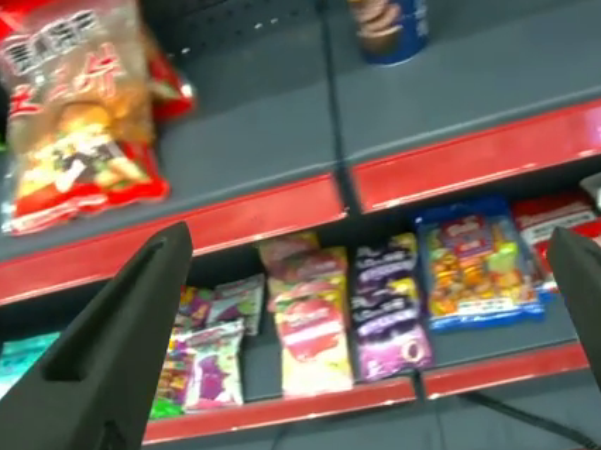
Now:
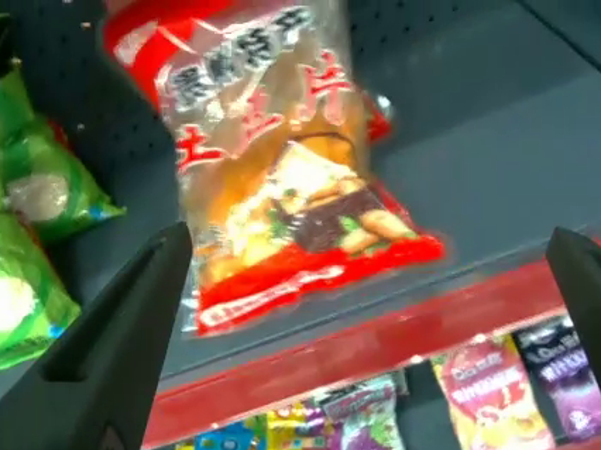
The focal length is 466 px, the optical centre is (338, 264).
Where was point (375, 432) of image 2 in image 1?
[220, 360]
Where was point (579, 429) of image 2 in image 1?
[371, 375]
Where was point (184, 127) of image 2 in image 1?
[18, 87]
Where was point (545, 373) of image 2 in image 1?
[361, 329]
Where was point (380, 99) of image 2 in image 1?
[187, 85]
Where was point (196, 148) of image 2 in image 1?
[22, 103]
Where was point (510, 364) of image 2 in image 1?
[332, 318]
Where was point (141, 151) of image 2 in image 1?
hidden
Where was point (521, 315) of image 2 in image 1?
[208, 241]
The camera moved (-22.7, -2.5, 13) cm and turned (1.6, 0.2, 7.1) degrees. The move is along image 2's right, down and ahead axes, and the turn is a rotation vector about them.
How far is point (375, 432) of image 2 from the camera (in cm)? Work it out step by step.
In image 1: (220, 360)
Lens distortion: small
With the camera's turn undone = (220, 360) rotated by (-1.6, -0.2, -7.1) degrees = (231, 388)
Shift in x = 231 - 375 = -144 px
Pixels from centre = 231 - 338 = -107 px
Depth = (focal length * move right - pixels from centre * move ahead) / shift = (466 * (-22.7) - (-107) * 13) / (-144) = (-10578.2 - (-1391)) / (-144) = -9187.2 / (-144) = 63.8 cm
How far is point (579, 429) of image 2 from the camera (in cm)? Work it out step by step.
In image 1: (371, 375)
Lens distortion: small
With the camera's turn undone = (371, 375) rotated by (-1.6, -0.2, -7.1) degrees = (384, 384)
Shift in x = 384 - 579 = -195 px
Pixels from centre = 384 - 338 = 46 px
Depth = (focal length * move right - pixels from centre * move ahead) / shift = (466 * (-22.7) - 46 * 13) / (-195) = (-10578.2 - 598) / (-195) = -11176.2 / (-195) = 57.3 cm
